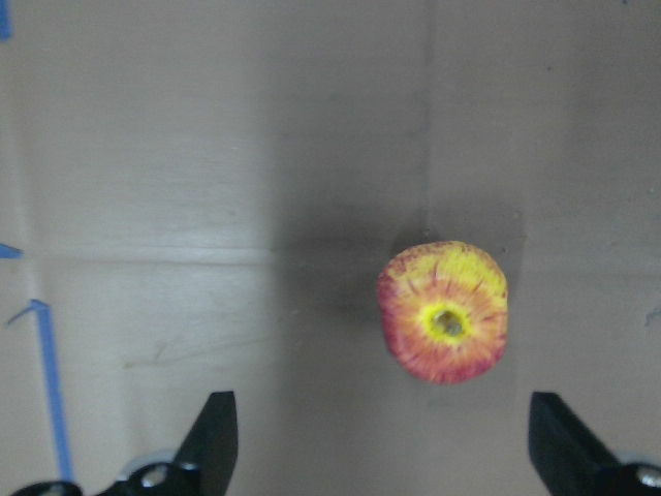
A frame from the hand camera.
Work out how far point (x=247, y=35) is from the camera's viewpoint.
0.289 metres
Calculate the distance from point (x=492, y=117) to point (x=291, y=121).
0.123 metres
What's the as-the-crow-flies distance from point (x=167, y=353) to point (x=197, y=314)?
0.036 metres
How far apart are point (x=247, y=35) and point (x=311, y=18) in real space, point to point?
0.040 metres
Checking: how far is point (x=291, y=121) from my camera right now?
0.298 metres
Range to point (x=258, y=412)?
0.336 metres
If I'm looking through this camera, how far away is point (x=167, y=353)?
0.330 metres
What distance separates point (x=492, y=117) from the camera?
0.292 metres
